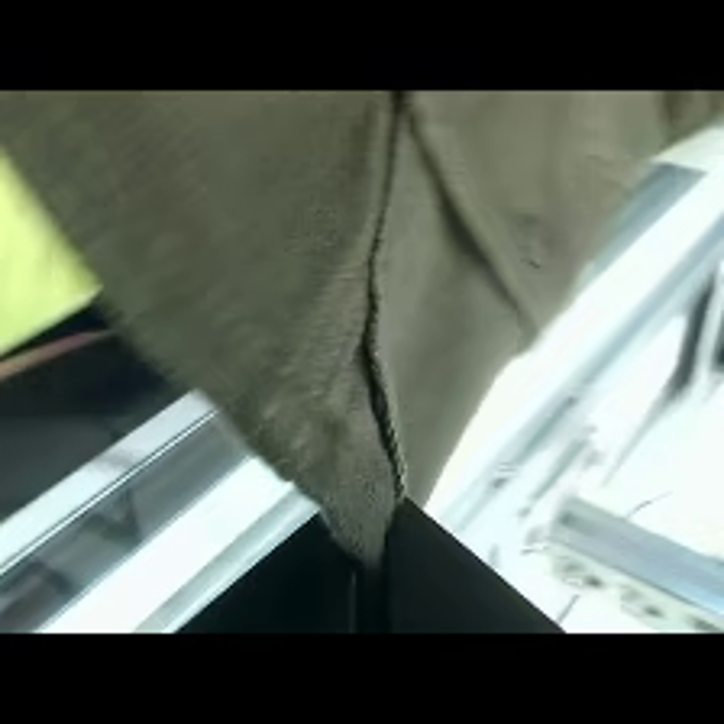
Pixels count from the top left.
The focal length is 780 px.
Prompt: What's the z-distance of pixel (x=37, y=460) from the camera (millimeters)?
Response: 187 mm.

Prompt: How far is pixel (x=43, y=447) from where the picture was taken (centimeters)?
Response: 18.8 cm.

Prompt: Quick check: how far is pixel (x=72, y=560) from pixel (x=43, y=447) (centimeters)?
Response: 3.3 cm.

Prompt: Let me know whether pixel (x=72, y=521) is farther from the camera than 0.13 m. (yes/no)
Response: Yes.

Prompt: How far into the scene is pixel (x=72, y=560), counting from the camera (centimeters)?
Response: 20.0 cm.

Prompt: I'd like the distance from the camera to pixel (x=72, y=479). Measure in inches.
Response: 7.7 in.

